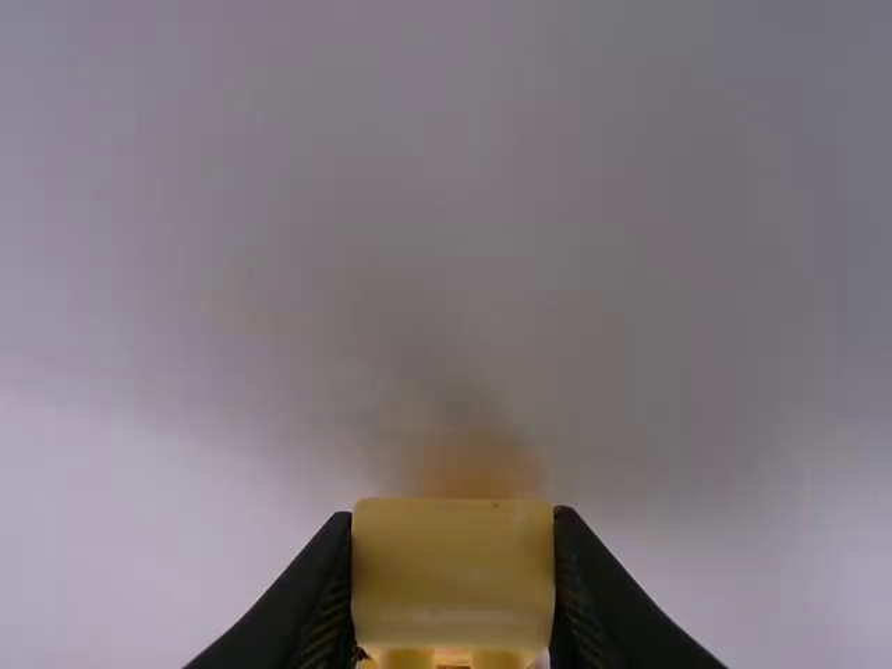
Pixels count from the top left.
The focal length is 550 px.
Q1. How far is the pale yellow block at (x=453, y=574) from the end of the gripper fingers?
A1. 11 mm

